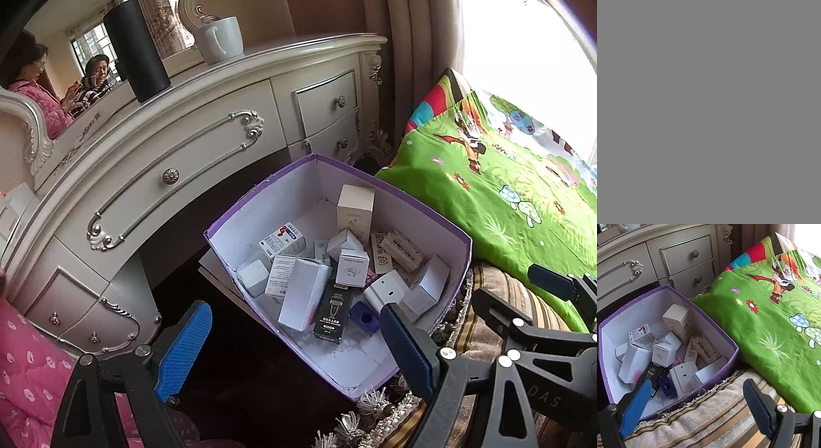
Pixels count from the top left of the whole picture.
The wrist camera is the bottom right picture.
1. Who's farther from the camera here, the white carton at pixel <634, 363> or the striped towel at pixel <695, 445>?
Farther: the white carton
2. how far apart the cream dresser at pixel <604, 275> and the striped towel at pixel <695, 445>
No need to be exact.
Best guess: 47 centimeters.
3. How much is the width of the tall cream carton at pixel <678, 321>? No need to be exact.
I'd estimate 8 centimeters.
